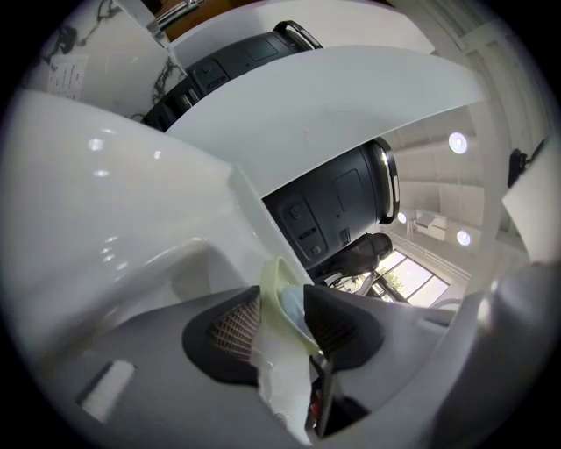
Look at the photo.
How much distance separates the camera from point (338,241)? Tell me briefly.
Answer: Approximately 24.5 in.
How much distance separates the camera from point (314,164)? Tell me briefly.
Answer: Approximately 7.6 in.
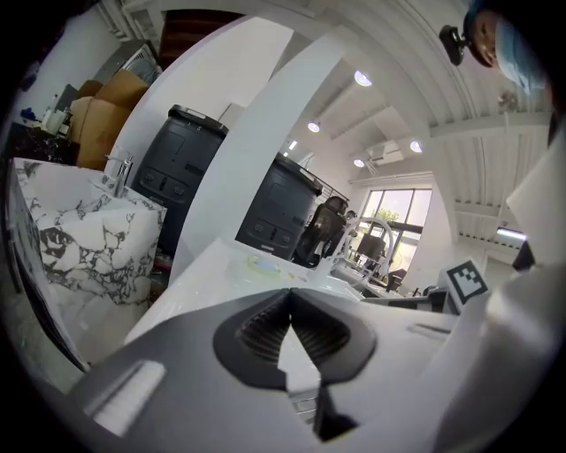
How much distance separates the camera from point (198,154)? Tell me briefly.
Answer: Approximately 26.1 in.
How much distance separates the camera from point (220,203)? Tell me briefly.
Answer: Approximately 18.7 in.
